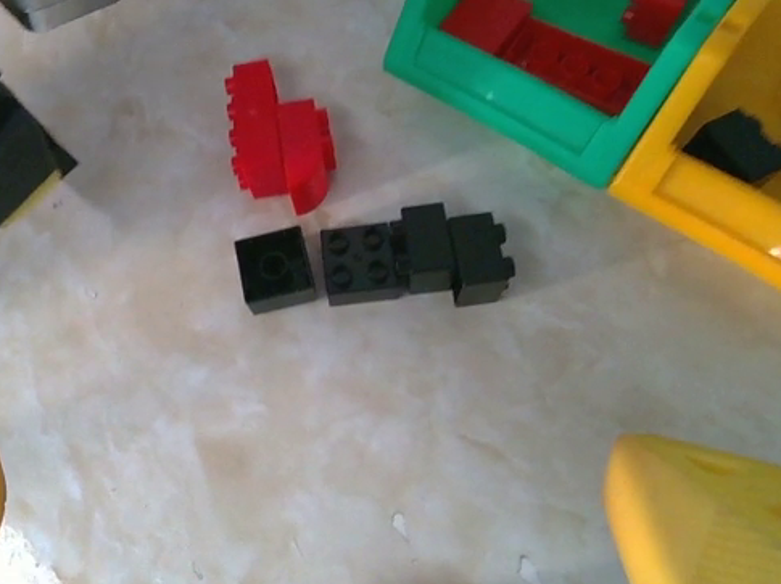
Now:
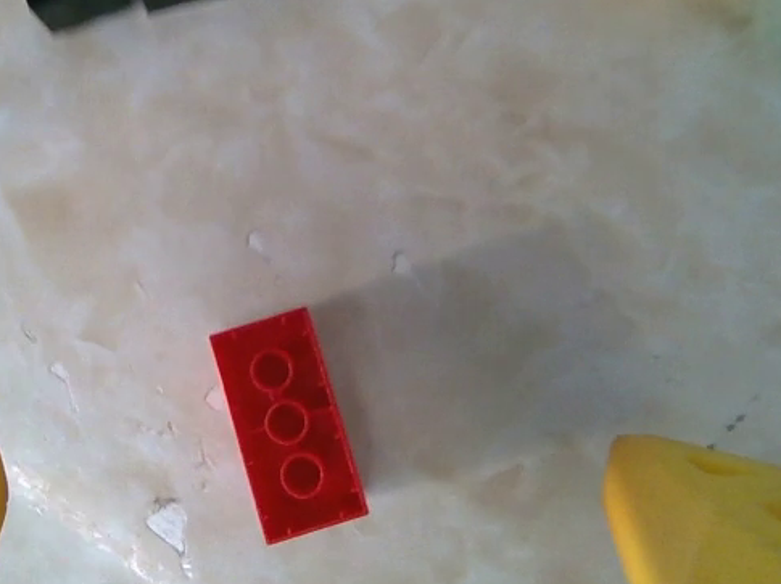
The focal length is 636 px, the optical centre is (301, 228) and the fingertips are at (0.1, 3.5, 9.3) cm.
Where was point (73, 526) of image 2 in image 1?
out of view
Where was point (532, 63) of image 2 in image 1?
[654, 396]
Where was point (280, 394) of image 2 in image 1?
out of view
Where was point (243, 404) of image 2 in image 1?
out of view
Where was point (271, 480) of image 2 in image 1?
out of view
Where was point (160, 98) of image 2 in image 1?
[331, 379]
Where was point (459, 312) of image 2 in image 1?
out of view
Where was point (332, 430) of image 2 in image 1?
out of view
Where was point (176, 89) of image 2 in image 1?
[345, 373]
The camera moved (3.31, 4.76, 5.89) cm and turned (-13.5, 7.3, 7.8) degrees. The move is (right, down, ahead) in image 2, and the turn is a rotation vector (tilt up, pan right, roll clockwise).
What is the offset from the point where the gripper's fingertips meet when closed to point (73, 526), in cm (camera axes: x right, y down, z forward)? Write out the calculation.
Match in image 1: out of view, so can't triangulate
Depth by eye ≈ 20.8 cm
Right of the camera ≈ -7.6 cm
Down from the camera ≈ 9.9 cm
Offset = (right, down, depth) - fingertips = (-7.6, 9.9, 20.8) - (0.1, 3.5, 9.3) = (-7.7, 6.4, 11.5) cm
Is that point where the fingertips would close? no
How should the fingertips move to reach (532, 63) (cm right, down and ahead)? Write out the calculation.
Match in image 1: (654, 396)
Lens distortion: small
Corrected for the turn = (654, 396) rotated by (13.5, -7.3, -7.8) degrees = (555, 198)
Parallax in y = 198 - 63 = 135 px
Pixels from centre = 198 - 228 = -30 px
Depth = (focal length × move down - pixels from centre × move ahead) / parallax = (636 × 4.76 - (-30) × 5.89) / 135 = (3027.36 - (-176.7)) / 135 = 3204.06 / 135 = 23.7 cm
Right of the camera = (x - centre x) × depth / focal length = (532 - 301) × 23.7 / 636 = 8.6 cm
Down from the camera = (y - centre y) × depth / focal length = (63 - 228) × 23.7 / 636 = -6.1 cm
Offset = (right, down, depth) - fingertips = (8.6, -6.1, 23.7) - (0.1, 3.5, 9.3) = (8.5, -9.6, 14.4) cm
Is that point where the fingertips would close? no
